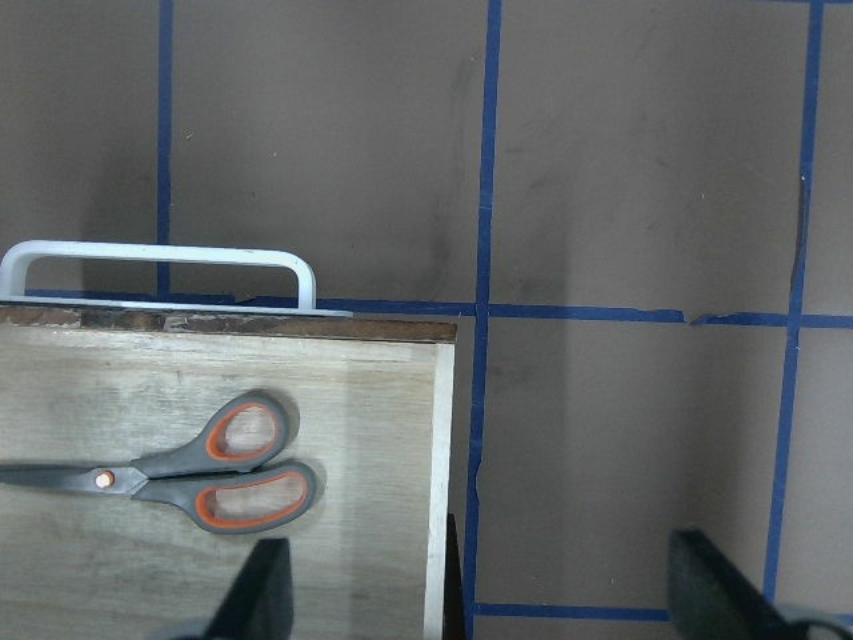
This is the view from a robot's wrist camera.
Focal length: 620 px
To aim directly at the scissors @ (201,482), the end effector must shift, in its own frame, down.
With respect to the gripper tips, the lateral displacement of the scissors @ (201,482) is 145 mm left.
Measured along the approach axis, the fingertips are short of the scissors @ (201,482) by 194 mm.
